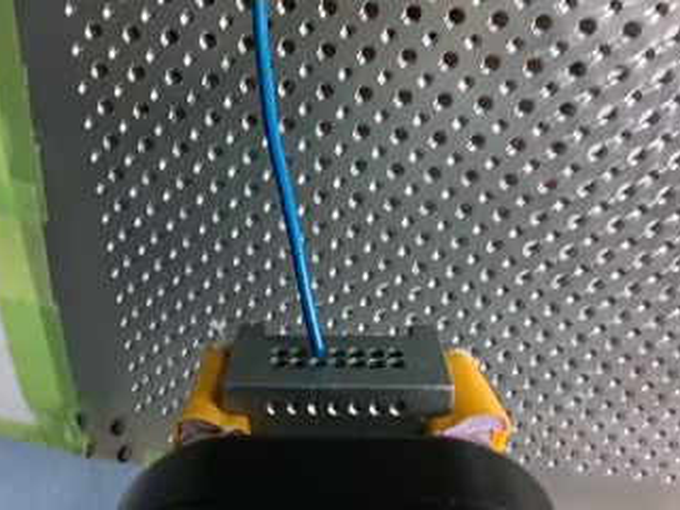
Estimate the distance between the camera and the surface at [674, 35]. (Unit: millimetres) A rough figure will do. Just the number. 299
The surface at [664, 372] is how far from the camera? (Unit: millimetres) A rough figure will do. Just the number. 397
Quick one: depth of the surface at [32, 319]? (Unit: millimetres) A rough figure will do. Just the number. 438
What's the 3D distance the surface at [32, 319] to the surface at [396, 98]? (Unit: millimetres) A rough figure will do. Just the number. 291
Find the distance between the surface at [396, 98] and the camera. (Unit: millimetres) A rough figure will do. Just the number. 331
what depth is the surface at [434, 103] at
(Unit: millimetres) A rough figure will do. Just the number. 327
